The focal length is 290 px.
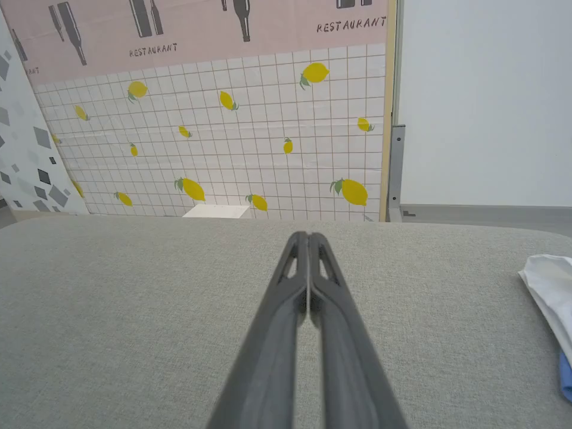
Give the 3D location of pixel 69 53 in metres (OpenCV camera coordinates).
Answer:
(-0.736, -0.546, 0.992)

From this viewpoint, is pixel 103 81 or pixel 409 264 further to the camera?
pixel 103 81

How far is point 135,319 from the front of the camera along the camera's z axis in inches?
12.15

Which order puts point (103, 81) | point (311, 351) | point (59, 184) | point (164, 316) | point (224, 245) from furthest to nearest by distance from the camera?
point (59, 184) > point (103, 81) > point (224, 245) > point (164, 316) > point (311, 351)

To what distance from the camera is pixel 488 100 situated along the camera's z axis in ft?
2.77

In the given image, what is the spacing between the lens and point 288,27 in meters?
0.78

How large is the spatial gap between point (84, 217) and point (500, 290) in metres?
0.73

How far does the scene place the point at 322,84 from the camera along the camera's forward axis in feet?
2.69

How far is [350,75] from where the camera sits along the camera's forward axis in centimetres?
78.9

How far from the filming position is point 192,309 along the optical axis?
0.31m

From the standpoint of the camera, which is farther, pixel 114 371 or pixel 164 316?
pixel 164 316

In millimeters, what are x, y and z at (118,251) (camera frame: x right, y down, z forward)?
(-247, 55, 442)

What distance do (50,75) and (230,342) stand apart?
128.0cm

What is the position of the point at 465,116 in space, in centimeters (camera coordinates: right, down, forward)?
(55.8, -30.4, 88.2)

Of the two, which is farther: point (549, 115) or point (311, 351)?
point (549, 115)

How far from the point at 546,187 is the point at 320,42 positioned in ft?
2.81

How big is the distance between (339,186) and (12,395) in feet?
2.77

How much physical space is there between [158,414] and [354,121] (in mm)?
805

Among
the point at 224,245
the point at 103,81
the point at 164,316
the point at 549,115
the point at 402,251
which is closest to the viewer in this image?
the point at 164,316

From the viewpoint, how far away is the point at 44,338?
30.0 cm

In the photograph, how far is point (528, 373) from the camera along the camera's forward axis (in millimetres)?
208

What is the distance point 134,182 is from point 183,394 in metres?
1.13

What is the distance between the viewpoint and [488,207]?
99.4 centimetres
